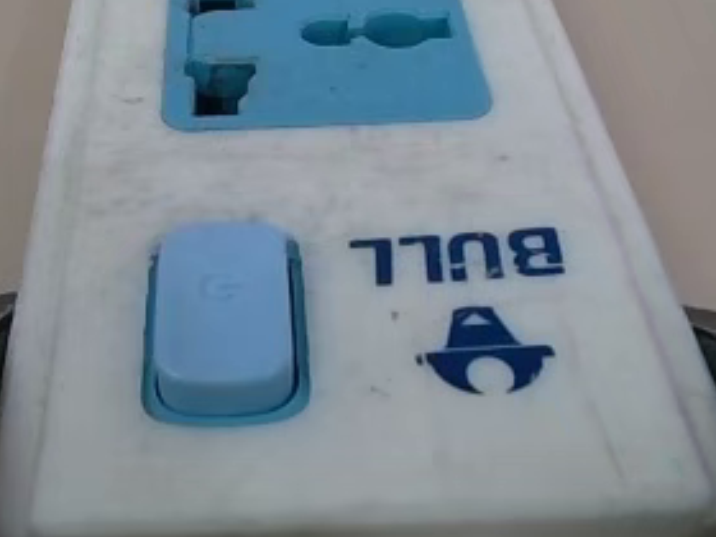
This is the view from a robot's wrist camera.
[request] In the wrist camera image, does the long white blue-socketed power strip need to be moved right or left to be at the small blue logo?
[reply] Right
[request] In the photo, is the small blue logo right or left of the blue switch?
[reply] Right
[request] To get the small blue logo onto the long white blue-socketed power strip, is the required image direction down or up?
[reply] Up
